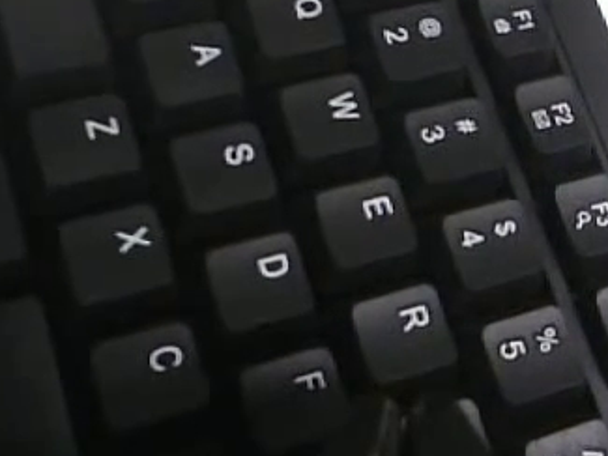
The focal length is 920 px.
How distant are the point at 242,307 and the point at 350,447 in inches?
1.84

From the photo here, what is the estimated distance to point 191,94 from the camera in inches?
5.99

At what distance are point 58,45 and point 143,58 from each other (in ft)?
0.04

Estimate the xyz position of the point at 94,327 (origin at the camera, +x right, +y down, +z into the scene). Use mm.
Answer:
(-31, 15, 139)

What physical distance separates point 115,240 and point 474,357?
0.06m

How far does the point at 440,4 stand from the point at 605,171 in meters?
0.04

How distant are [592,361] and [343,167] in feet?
0.17

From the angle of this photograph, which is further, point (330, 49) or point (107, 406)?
point (330, 49)

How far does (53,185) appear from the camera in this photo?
5.70 inches

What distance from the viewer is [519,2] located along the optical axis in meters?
0.17

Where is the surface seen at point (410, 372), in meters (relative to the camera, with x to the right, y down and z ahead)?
(0.016, 0.022, 0.140)

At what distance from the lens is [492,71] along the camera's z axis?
0.16 meters

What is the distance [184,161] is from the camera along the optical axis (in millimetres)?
148

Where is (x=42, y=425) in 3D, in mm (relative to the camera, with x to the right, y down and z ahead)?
(-37, 28, 133)

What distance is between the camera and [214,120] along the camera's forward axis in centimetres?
15.2

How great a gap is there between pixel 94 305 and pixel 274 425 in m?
0.03

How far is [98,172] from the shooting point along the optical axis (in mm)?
146

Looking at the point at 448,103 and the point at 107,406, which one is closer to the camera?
the point at 107,406

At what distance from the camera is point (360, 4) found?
0.16 m

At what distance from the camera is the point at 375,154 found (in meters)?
0.15
